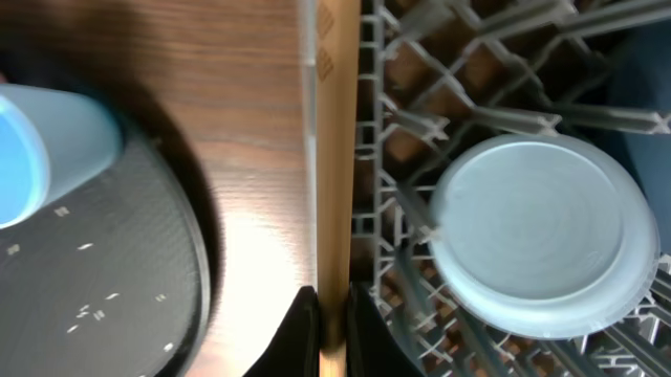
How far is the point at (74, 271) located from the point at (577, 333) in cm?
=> 35.3
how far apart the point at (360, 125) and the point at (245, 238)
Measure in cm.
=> 13.0
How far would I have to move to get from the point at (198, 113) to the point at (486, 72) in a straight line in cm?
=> 20.6
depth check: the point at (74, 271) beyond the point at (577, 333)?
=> yes
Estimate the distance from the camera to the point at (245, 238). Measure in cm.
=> 27.6
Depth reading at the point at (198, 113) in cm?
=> 24.8
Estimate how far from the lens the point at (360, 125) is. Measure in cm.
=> 23.2
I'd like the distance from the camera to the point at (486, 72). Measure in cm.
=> 23.3
